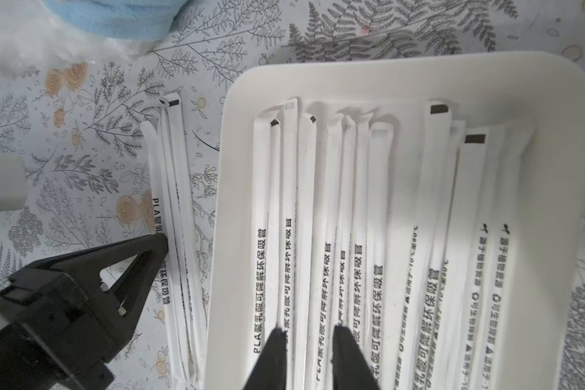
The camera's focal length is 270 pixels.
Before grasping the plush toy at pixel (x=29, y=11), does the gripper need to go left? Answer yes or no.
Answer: yes
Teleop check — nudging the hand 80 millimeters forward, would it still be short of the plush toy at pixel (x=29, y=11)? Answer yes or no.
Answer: yes
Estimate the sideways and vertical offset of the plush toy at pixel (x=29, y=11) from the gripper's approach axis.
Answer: left: 187 millimeters, up: 108 millimeters
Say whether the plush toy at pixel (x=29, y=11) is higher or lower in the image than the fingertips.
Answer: higher
